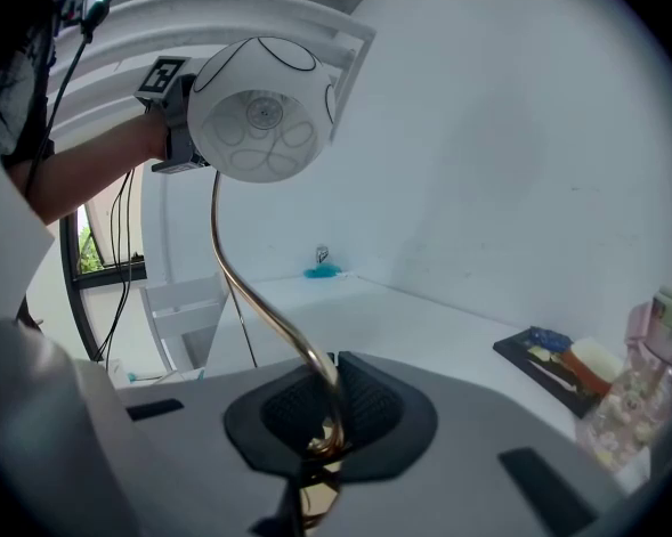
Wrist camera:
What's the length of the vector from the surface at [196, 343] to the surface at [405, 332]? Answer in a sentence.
Taking depth into account, the surface at [196, 343] and the surface at [405, 332] are 1.003 m apart.
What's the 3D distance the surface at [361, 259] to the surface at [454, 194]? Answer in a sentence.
The direct distance between the surface at [361, 259] and the surface at [454, 194] works out to 0.488 m.
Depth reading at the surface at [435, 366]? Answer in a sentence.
The scene depth at the surface at [435, 366] is 0.229 m.
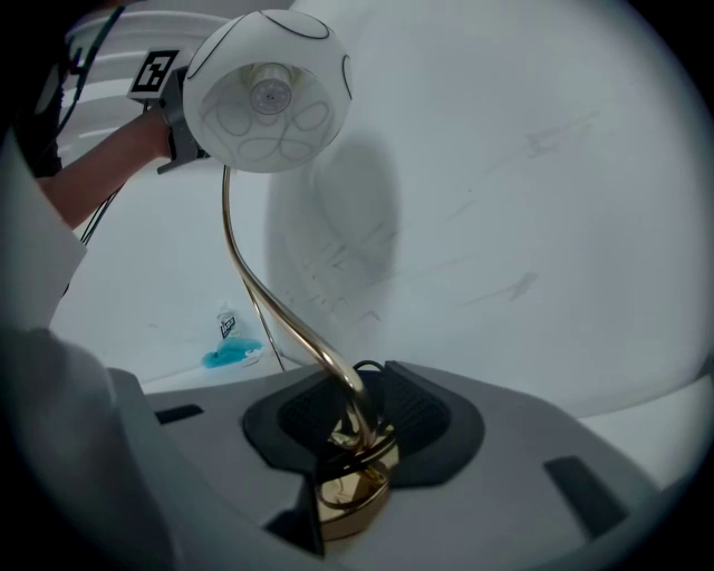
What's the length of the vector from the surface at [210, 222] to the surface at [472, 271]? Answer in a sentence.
Taking depth into account, the surface at [210, 222] and the surface at [472, 271] are 0.816 m apart.
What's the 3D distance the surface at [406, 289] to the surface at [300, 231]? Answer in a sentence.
The direct distance between the surface at [406, 289] and the surface at [300, 231] works out to 0.183 m.
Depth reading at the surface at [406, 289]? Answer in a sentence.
The scene depth at the surface at [406, 289] is 0.139 m.
